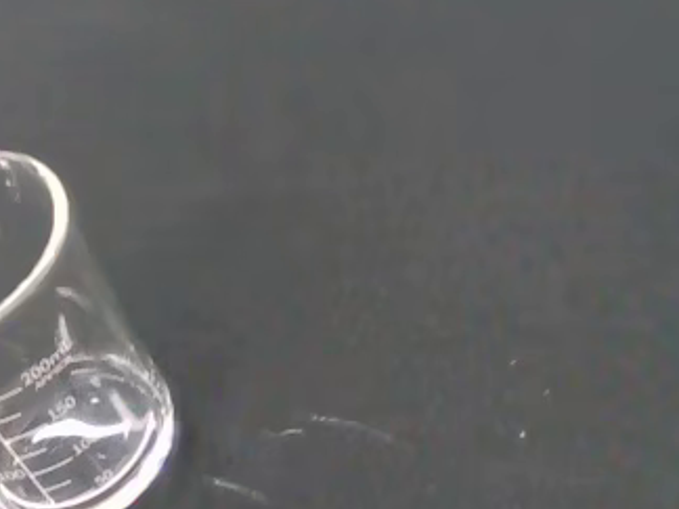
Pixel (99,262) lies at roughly 44 cm from the camera.
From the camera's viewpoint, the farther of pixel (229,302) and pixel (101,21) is pixel (101,21).
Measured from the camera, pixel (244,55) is 49 cm away.
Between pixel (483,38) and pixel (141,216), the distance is 14 cm.
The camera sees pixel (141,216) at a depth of 45 cm.
